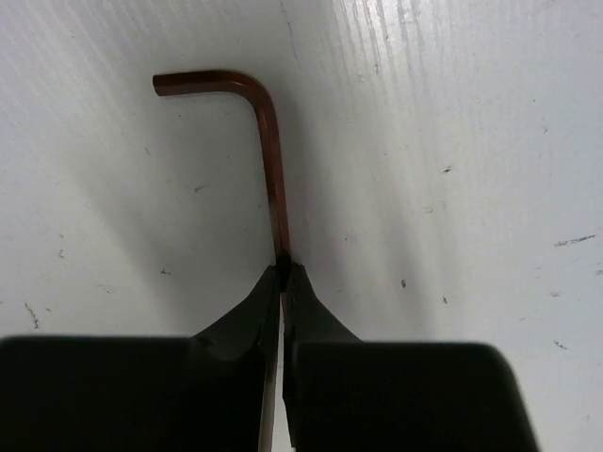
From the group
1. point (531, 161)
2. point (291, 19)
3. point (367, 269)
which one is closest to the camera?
point (291, 19)

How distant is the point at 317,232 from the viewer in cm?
13.8

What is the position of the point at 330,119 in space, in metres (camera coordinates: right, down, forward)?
(0.009, -0.035, 0.115)

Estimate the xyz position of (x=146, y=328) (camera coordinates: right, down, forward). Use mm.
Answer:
(-70, 44, 166)

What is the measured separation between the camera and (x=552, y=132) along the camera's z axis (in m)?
0.119

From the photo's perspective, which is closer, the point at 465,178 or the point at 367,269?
the point at 465,178

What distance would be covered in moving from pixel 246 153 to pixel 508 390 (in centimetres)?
10.4

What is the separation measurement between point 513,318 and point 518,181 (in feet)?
0.233

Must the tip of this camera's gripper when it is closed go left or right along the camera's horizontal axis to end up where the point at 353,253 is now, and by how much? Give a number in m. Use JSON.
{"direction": "right", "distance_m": 0.027}

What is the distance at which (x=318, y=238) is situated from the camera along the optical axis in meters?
0.140

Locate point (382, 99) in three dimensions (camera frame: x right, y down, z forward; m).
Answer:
(0.025, -0.040, 0.112)

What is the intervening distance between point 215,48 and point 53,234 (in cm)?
9.4

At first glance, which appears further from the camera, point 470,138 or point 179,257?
point 179,257

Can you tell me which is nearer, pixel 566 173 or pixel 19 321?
pixel 566 173

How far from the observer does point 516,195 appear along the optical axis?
131mm

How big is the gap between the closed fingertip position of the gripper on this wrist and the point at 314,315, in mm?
58

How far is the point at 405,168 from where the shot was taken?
12.5cm

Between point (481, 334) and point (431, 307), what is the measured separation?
0.109ft

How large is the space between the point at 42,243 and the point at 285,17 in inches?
4.73

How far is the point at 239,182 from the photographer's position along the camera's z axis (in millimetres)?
127

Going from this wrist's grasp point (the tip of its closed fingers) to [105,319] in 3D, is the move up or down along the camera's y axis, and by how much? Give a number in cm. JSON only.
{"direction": "down", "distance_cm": 2.2}

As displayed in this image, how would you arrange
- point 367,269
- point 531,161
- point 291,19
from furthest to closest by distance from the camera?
point 367,269
point 531,161
point 291,19

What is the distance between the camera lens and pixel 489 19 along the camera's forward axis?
101 millimetres

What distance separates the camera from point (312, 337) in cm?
7.8

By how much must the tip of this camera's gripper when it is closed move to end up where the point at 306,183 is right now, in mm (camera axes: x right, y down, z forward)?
(8, -33, -22)

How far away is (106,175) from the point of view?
12.5 centimetres

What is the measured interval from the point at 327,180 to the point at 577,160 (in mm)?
85
